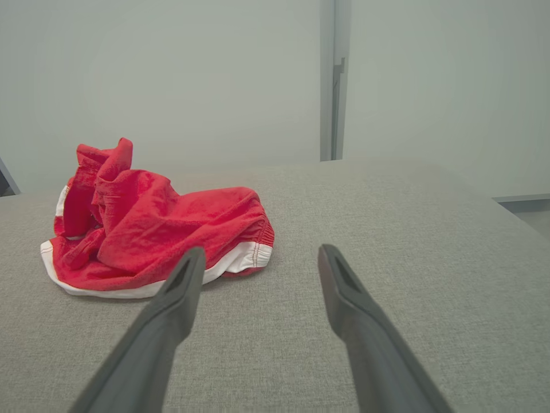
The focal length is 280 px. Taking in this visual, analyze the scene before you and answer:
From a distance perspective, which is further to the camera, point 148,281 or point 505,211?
point 505,211

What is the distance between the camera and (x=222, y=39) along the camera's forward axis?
2.282 feet

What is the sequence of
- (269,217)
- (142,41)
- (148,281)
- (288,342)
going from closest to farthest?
1. (288,342)
2. (148,281)
3. (269,217)
4. (142,41)

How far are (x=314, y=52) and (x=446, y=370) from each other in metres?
0.720

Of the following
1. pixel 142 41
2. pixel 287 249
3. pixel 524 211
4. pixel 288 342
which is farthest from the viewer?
pixel 524 211

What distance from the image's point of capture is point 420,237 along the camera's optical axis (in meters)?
0.315

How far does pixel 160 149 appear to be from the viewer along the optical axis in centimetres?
81.6

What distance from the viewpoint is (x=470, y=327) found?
221mm

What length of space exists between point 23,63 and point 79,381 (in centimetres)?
85.6

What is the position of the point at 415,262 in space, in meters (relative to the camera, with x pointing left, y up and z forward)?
(-0.137, -0.055, 0.281)

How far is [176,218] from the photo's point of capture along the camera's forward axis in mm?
260

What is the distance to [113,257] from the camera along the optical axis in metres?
0.242

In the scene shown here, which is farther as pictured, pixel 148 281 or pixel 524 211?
pixel 524 211

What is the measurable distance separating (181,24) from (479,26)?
2.308 feet

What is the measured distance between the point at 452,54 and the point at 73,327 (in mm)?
931

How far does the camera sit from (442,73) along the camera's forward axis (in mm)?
760

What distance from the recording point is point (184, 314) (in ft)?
0.256

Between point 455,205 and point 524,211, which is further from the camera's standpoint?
point 524,211

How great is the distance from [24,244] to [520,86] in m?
1.128

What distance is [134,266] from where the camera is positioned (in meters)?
0.240

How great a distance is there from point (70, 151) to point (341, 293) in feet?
3.159

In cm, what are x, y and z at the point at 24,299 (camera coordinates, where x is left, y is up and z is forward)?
(25.2, -9.3, 25.6)

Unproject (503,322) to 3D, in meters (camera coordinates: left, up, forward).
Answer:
(-0.181, -0.092, 0.222)
